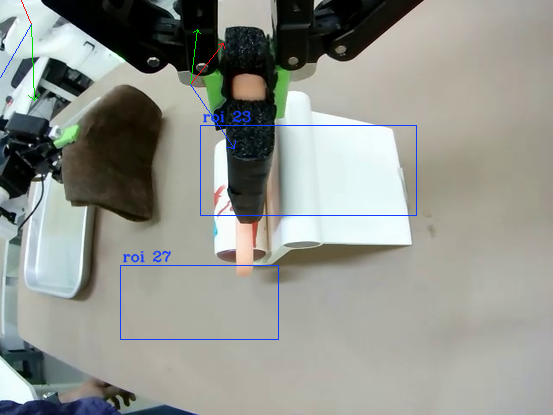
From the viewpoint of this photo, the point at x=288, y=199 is 18.8cm away.
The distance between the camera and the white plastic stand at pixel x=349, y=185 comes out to 22.2cm.
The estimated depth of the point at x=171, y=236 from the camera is 35.3cm.
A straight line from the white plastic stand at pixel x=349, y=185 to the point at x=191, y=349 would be 23.5cm long.
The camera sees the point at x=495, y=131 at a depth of 21.6cm.
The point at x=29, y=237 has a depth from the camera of 54.7cm.
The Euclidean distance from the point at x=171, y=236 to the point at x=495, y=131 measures 35.3cm.
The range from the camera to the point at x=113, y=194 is 32.7cm.
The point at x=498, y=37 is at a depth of 22.6cm.
